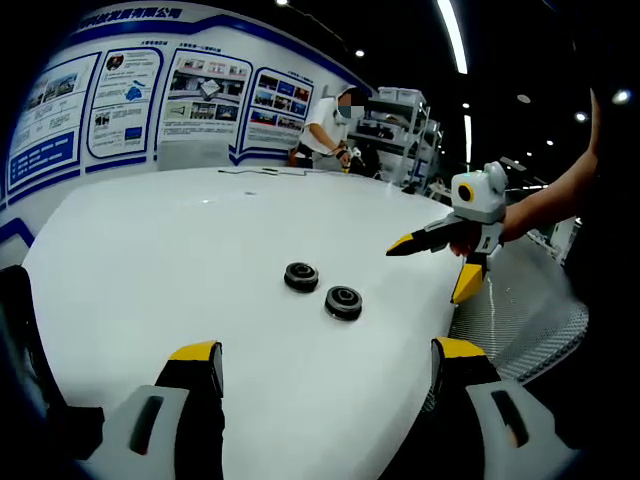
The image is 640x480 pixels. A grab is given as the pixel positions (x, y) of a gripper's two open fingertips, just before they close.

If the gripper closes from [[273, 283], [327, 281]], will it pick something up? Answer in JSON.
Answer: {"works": true}

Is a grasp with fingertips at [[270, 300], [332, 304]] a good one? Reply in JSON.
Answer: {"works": false, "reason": "misses"}

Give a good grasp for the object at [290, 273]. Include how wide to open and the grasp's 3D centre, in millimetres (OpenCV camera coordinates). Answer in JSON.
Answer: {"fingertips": [[276, 276], [325, 284]], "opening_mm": 65, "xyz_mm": [-30, 46, 270]}

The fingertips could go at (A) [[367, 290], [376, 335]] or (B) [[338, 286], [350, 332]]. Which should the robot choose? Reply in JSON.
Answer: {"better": "B", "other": "misses"}

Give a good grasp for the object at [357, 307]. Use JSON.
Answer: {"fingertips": [[316, 297], [368, 314]]}

